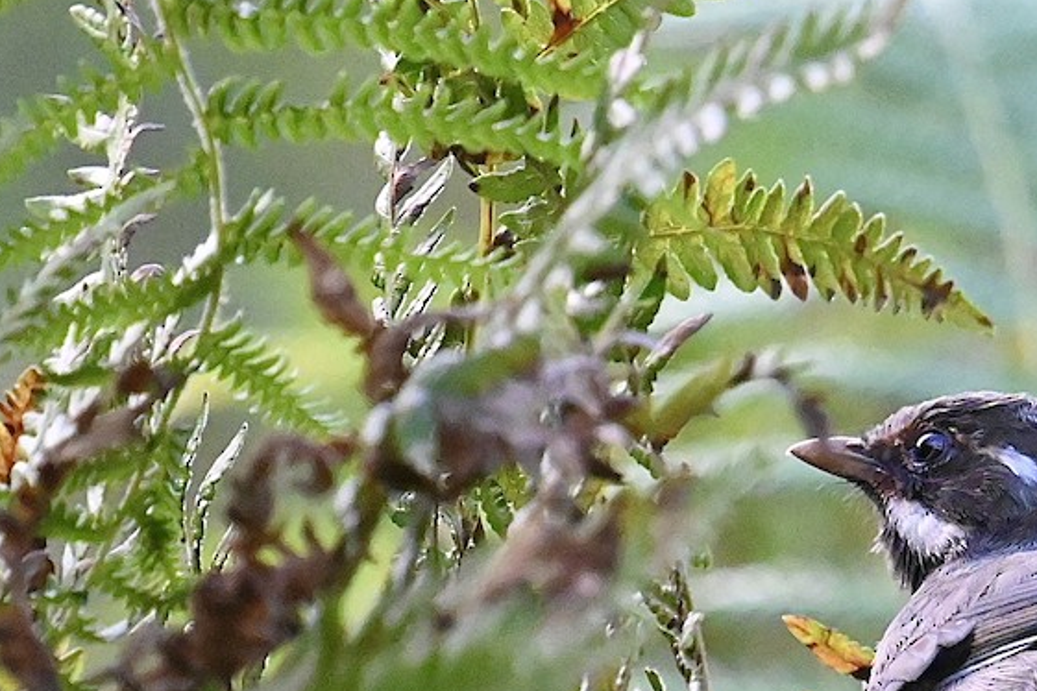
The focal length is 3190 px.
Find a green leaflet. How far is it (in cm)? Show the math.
Pixel: (786, 246)
Edges: (644, 215), (986, 320)
Apparent size = √((986 - 644)² + (320 - 215)²) = 358 px
Actual size ≈ 4.1 cm
Depth = focal length × actual size / apparent size = 3190 × 4.1 / 358 = 36.5 cm
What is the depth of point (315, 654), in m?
0.275
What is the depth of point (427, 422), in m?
0.282
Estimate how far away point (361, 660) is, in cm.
27.1
